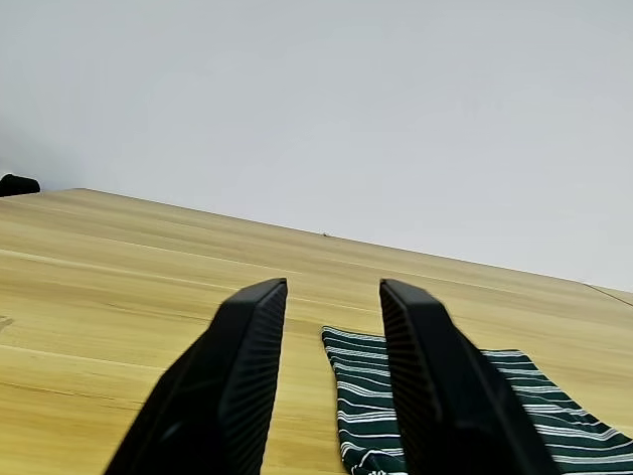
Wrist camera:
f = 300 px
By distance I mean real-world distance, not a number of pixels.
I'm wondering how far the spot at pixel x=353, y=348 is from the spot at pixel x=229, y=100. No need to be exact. roughly 25 inches
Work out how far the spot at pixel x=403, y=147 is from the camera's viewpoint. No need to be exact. roughly 30 inches
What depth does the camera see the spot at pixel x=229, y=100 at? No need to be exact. roughly 28 inches
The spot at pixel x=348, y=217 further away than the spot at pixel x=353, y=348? yep
